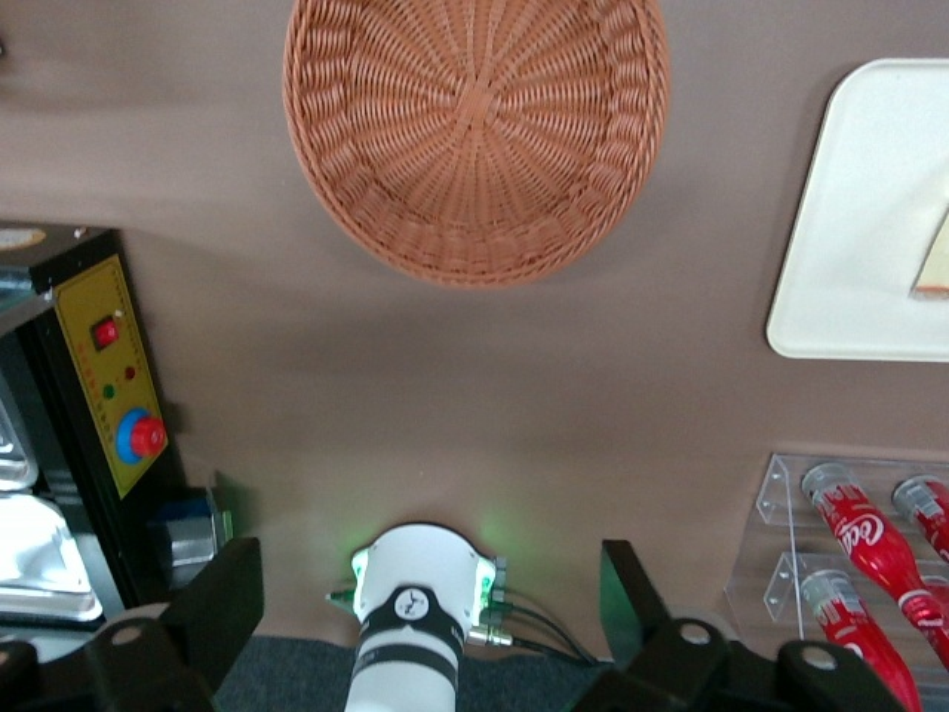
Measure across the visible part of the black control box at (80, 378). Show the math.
True size ≈ 40.9 cm
Edges: (40, 226), (140, 605)
Size in pixels = sqrt((140 - 40)^2 + (605 - 226)^2) = 392 px
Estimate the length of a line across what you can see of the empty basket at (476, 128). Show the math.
True size ≈ 28.8 cm
Edges: (292, 143), (660, 143)
Size in pixels = 660 - 292 = 368 px
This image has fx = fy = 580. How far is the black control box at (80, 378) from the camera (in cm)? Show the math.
Depth = focal length * true size / size in pixels = 580 * 40.9 / 392 = 60.5 cm
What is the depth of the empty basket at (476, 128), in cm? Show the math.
Depth = focal length * true size / size in pixels = 580 * 28.8 / 368 = 45.4 cm
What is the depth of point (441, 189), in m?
0.51
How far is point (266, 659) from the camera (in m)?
0.87
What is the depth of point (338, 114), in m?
0.48
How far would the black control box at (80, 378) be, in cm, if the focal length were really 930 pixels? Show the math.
Depth = focal length * true size / size in pixels = 930 * 40.9 / 392 = 97.0 cm
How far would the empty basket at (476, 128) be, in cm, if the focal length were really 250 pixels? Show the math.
Depth = focal length * true size / size in pixels = 250 * 28.8 / 368 = 19.6 cm
